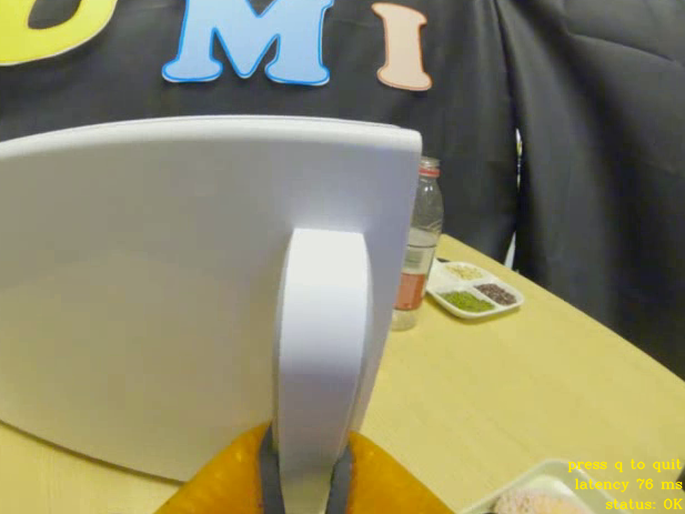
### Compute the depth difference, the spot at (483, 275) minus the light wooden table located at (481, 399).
256 mm.

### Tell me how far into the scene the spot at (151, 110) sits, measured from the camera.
564 mm.

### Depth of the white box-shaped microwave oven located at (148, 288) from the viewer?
108 mm.

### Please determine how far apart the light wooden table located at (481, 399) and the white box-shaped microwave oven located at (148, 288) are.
354 mm.

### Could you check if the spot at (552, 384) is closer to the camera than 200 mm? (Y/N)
N.

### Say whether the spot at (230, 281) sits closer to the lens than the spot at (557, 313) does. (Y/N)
Y.

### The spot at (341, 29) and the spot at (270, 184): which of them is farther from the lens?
The spot at (341, 29).

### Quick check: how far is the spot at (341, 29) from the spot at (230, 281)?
863 mm.

